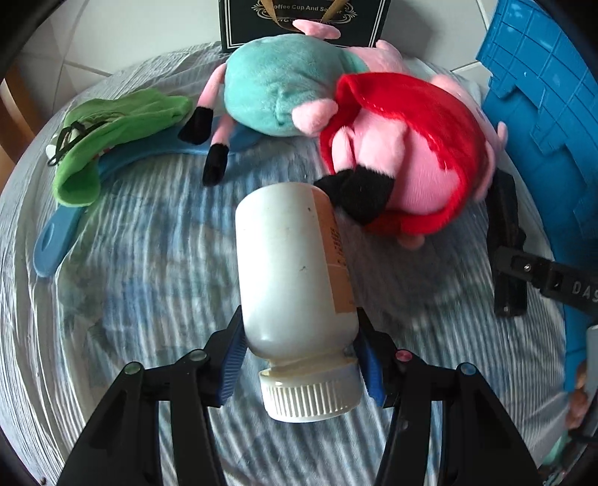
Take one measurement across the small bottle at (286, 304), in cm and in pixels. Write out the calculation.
True size: about 4.6 cm
Edge pixels: (242, 313), (352, 291)
Size in pixels = sqrt((352 - 242)^2 + (313 - 291)^2) = 112 px
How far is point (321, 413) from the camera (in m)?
0.070
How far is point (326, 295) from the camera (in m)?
0.085
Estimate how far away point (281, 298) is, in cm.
8.2
